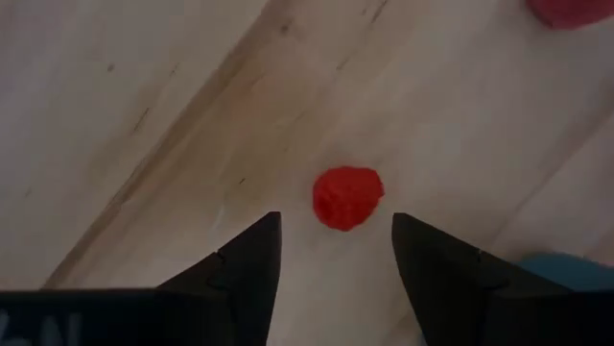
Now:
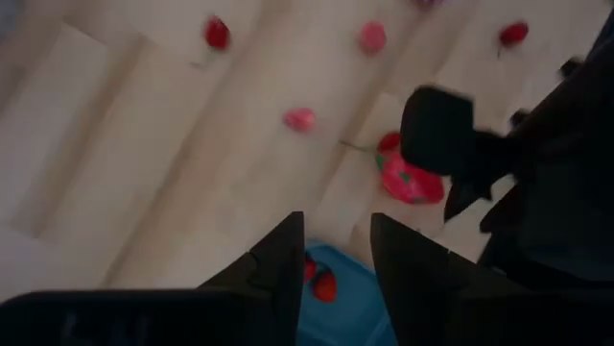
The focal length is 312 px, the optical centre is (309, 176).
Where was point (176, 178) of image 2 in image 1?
[239, 79]
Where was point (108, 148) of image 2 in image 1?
out of view
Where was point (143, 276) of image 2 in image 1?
hidden
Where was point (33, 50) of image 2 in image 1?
out of view
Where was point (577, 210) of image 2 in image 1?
moved
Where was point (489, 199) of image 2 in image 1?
moved
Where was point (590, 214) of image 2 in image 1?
moved
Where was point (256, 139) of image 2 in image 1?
[447, 23]
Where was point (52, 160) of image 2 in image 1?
out of view
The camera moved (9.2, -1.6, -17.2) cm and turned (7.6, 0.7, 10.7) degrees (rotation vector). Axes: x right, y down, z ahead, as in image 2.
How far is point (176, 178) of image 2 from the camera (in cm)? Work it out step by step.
In image 1: (239, 79)
Lens distortion: small
Corrected for the turn = (239, 79) rotated by (-7.6, -0.7, -10.7) degrees = (224, 137)
Parallax in x = 224 - 176 = 48 px
Pixels from centre = 224 - 309 = -85 px
Depth = (focal length * move right - pixels from centre * move ahead) / parallax = (312 * 9.2 - (-85) * (-17.2)) / 48 = (2870.4 - 1462) / 48 = 1408.4 / 48 = 29.3 cm
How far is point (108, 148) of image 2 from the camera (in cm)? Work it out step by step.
In image 1: out of view, so can't triangulate
Depth: about 27.5 cm
